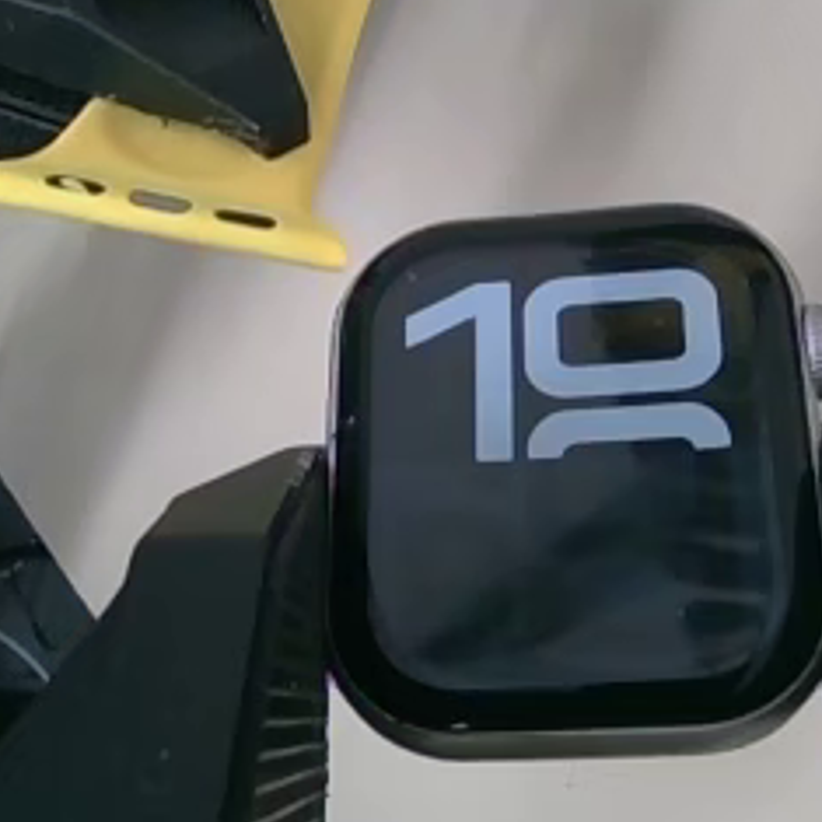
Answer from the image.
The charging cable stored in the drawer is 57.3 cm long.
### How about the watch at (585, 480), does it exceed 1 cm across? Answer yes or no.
yes

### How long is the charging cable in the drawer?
57.3 cm

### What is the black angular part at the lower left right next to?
It is right next to the left side of the smartwatch.

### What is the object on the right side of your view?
A smartwatch

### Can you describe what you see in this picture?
A dark-screened smartwatch showing large pale blue digits sits on a light surface, with black angular gripper parts at the left and a yellow slotted piece at the upper left.

